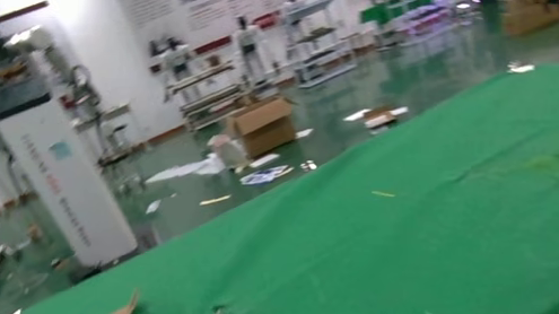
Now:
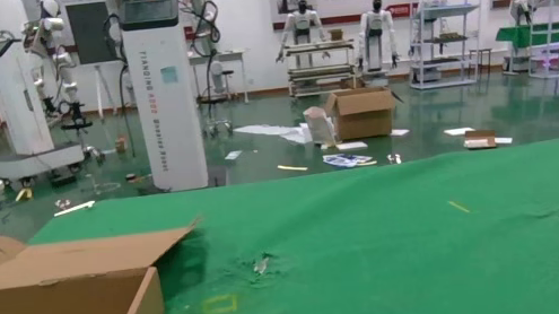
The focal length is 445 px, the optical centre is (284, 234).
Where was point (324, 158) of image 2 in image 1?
[243, 181]
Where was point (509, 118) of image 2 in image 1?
[397, 89]
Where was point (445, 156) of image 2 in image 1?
[354, 148]
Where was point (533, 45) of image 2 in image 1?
[394, 18]
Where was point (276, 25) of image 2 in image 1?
[153, 68]
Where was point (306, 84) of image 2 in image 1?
[201, 115]
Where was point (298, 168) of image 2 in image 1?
[221, 199]
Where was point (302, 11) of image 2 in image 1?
[173, 48]
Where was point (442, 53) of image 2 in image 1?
[317, 49]
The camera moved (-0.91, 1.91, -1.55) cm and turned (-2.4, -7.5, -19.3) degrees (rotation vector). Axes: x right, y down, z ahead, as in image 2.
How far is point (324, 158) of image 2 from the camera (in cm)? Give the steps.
In image 1: (243, 181)
Lens distortion: small
Without the rotation = (243, 181) rotated by (2.4, 7.5, 19.3) degrees = (323, 161)
Parallax in y = 161 − 158 = 3 px, too small to triangulate
Depth ≈ 345.1 cm
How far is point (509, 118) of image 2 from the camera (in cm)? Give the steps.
In image 1: (397, 89)
Lens distortion: small
Without the rotation = (397, 89) rotated by (2.4, 7.5, 19.3) degrees = (511, 119)
Parallax in x = 511 − 509 = 2 px, too small to triangulate
Depth ≈ 406.2 cm
